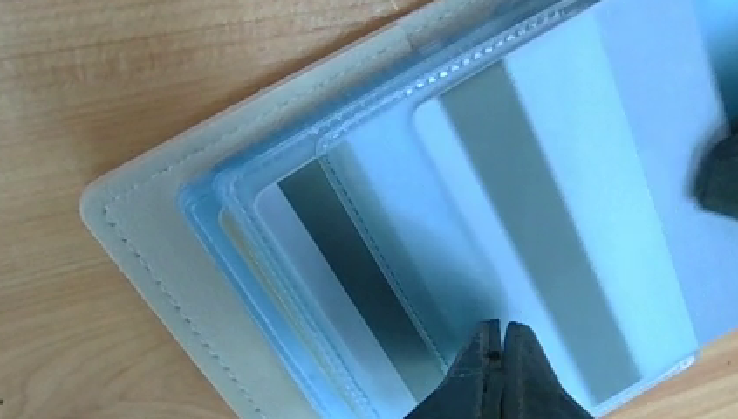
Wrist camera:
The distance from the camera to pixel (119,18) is 12.0 cm.
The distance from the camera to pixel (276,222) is 13.5 cm.
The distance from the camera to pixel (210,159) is 13.1 cm.
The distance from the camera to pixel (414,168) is 13.4 cm.
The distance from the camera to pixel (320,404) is 15.4 cm.
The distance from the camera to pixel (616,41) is 13.1 cm.
